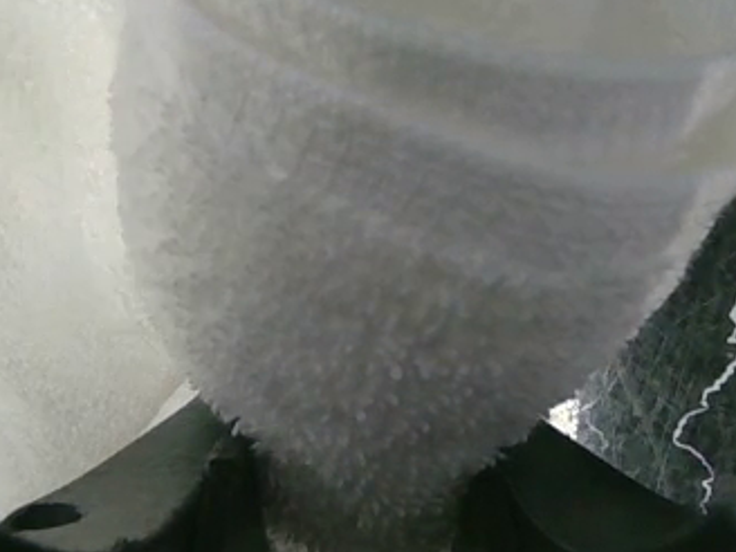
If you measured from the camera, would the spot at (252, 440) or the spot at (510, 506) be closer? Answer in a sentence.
The closer one is the spot at (510, 506).
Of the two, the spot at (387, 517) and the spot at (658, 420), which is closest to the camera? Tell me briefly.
The spot at (387, 517), I think.
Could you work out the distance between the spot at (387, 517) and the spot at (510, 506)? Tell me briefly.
Estimated: 1.4 inches.
